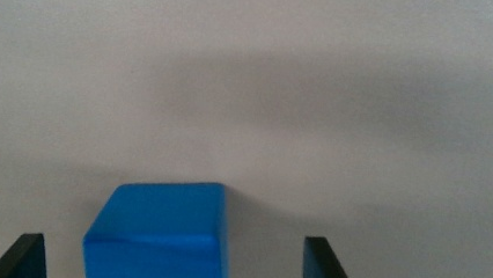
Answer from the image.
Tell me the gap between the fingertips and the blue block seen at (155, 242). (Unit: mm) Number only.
13
